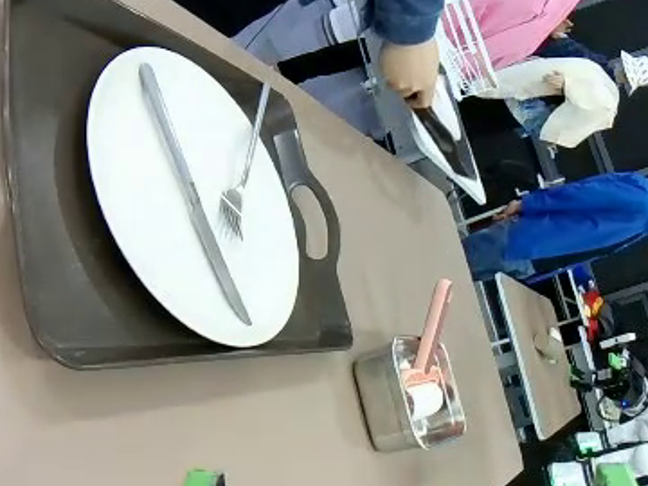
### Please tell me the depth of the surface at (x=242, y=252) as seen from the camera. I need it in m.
0.553 m

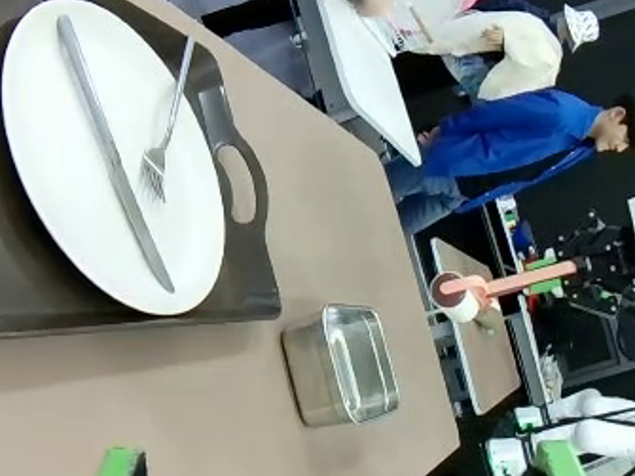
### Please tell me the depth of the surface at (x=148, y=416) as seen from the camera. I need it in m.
0.466 m

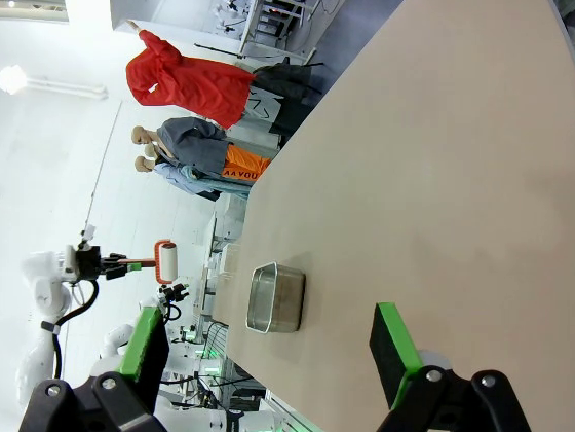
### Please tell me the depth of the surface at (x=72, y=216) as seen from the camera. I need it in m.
4.076 m

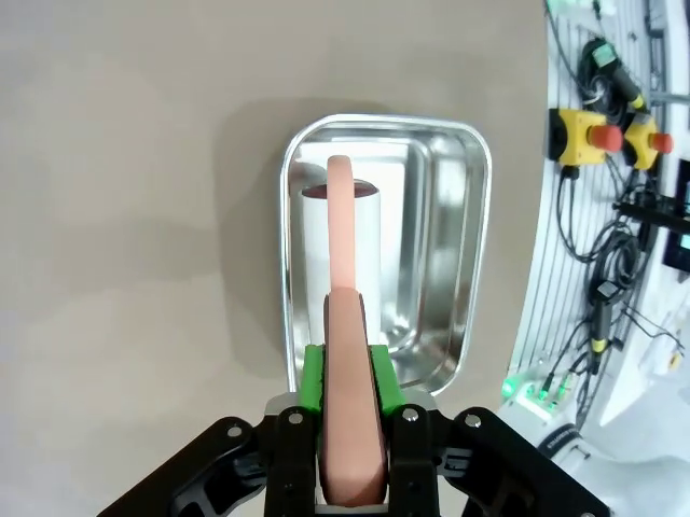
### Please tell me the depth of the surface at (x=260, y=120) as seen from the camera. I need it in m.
0.216 m

